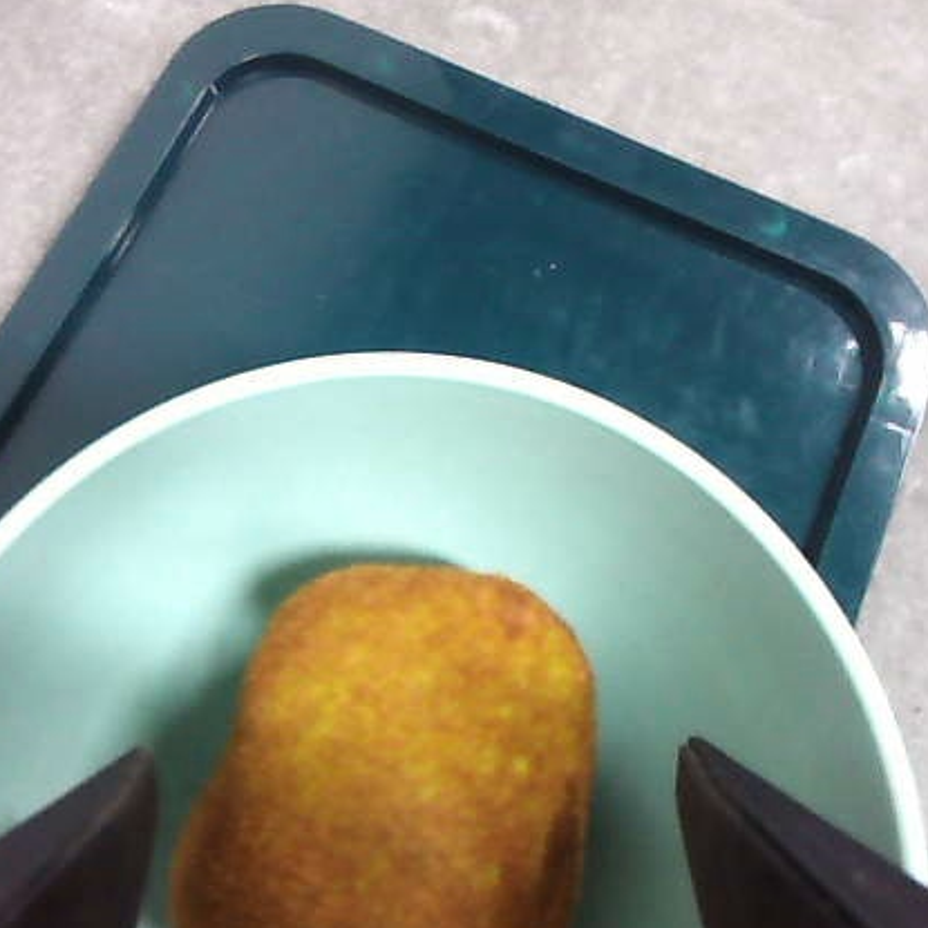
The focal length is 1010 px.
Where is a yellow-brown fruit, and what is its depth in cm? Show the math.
Location: (387, 808)
Edges: (203, 791), (583, 845)
Span in the image = √((583 − 203)² + (845 − 791)²) = 384 px
Real span ≈ 5.2 cm
Distance from the camera = focal length × real span / span in the image = 1010 × 5.2 / 384 = 13.7 cm
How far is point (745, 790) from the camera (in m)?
0.106
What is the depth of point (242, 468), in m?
0.143
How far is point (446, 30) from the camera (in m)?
0.227
